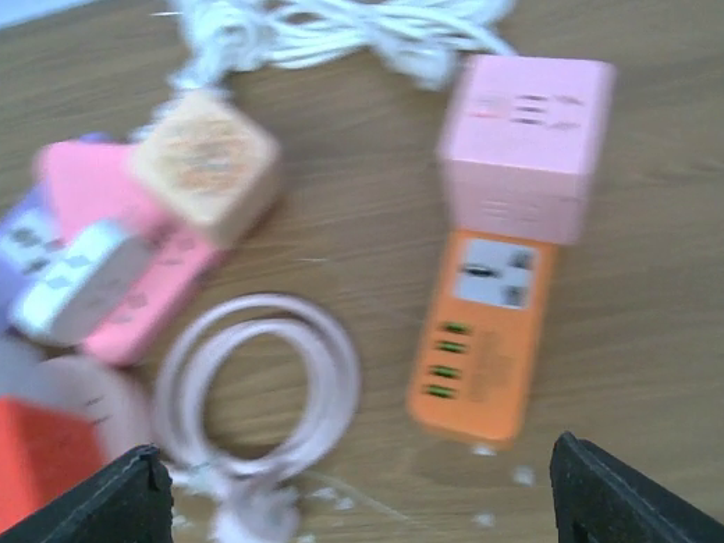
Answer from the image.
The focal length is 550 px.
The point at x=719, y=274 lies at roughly 270 mm from the camera.
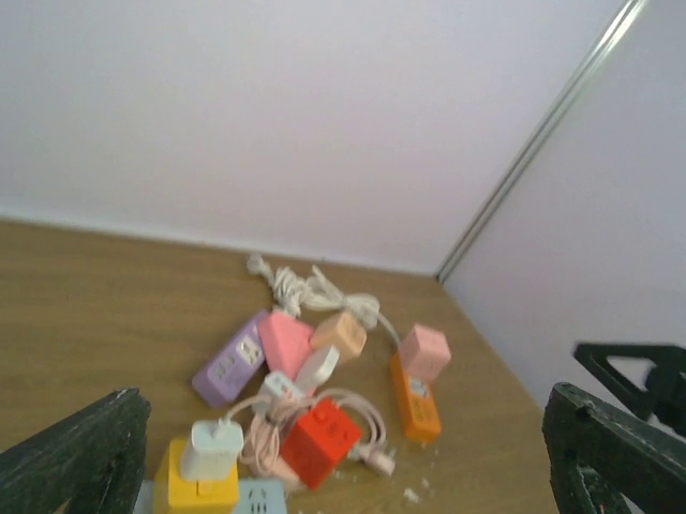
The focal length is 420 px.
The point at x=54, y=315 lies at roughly 513 mm from the camera.
